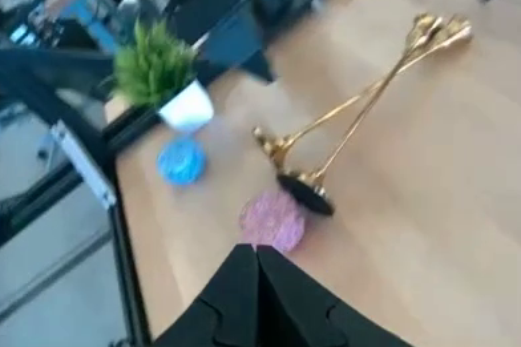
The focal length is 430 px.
> how much further does the gripper need to advance to be level with the pink speckled round puck
1) 11.3 in
2) 2.4 in
3) 5.2 in
4) 1.1 in
1
> My fingers vs the pink speckled round puck: how far apart, left to right?
1) right 1.6 in
2) left 1.6 in
1
